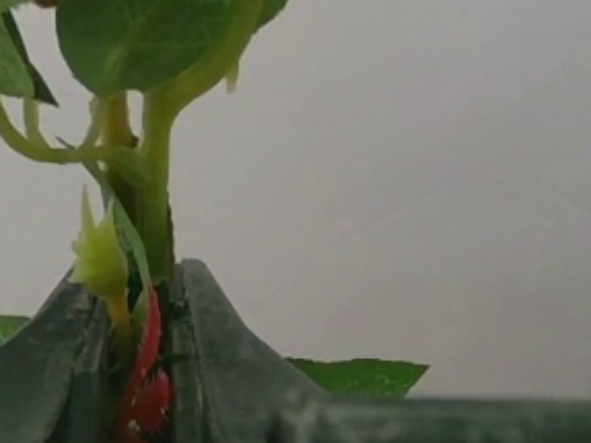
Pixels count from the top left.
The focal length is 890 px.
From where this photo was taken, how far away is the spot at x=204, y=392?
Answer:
From the viewpoint of this photo, the spot at x=204, y=392 is 0.09 metres away.
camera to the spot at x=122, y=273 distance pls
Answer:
The spot at x=122, y=273 sits 0.12 metres from the camera.
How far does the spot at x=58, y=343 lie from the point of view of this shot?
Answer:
The distance from the camera to the spot at x=58, y=343 comes out to 0.10 metres.
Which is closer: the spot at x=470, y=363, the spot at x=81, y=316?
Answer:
Between the spot at x=470, y=363 and the spot at x=81, y=316, the one more in the foreground is the spot at x=81, y=316.
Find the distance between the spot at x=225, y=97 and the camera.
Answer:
Seen from the camera, the spot at x=225, y=97 lies at a depth of 0.61 metres.
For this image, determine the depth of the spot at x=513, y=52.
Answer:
The camera is separated from the spot at x=513, y=52 by 0.54 metres.
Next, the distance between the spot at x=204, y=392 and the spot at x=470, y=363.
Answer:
The distance from the spot at x=204, y=392 to the spot at x=470, y=363 is 0.60 metres.
